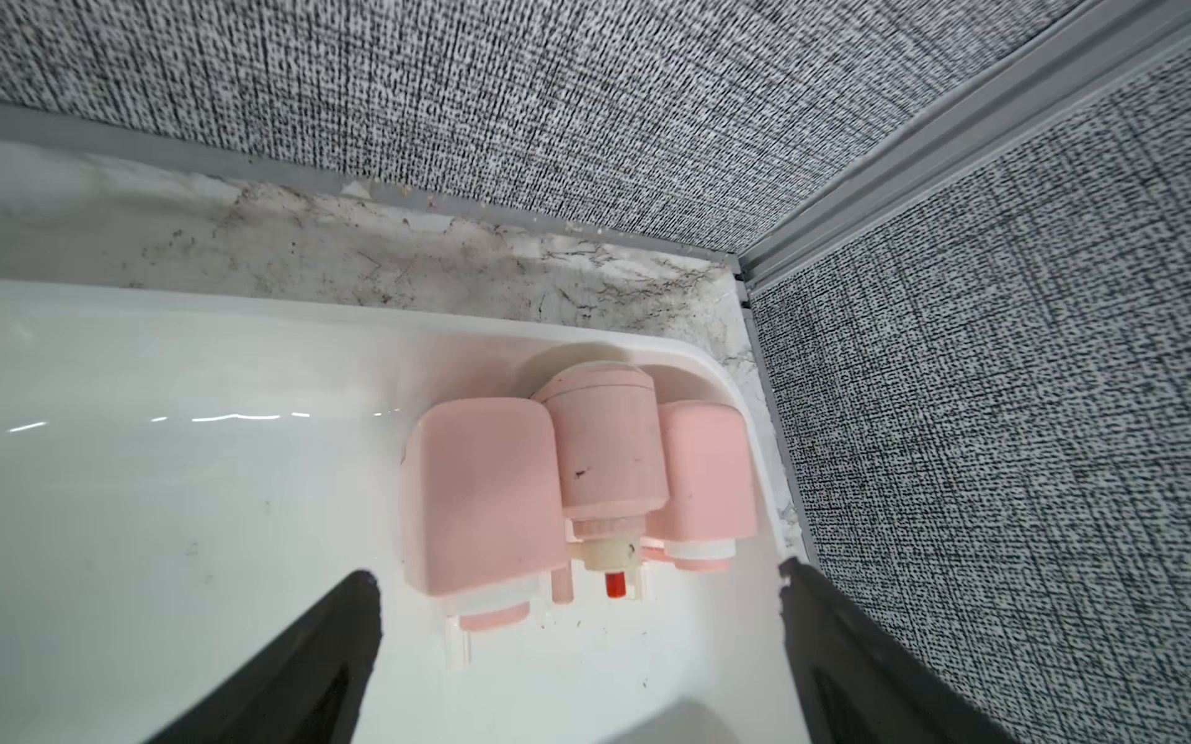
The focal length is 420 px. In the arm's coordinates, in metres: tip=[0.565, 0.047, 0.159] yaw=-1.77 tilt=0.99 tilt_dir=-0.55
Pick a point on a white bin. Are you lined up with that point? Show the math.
White bin: pixel (161, 483)
Where the gripper would land if lowered vertically: (500, 589)
Gap right in the picture ≈ -0.123 m
Gap up in the picture ≈ 0.034 m
Picture right, in the arm's axes = (cos(yaw), sin(yaw)) = (cos(-1.77), sin(-1.77)) = (-0.198, -0.980)
Picture up, in the arm's axes = (-sin(yaw), cos(yaw)) = (0.980, -0.198)
Move = gap right · picture right + gap up · picture up = -0.123 · (-0.198, -0.980) + 0.034 · (0.980, -0.198) = (0.058, 0.114) m
New position = tip + move = (0.565, 0.047) + (0.058, 0.114) = (0.623, 0.161) m
Distance to move = √(0.058² + 0.114²) = 0.128 m
Lined up (within 0.02 m)? 0.128 ≥ 0.02, so no
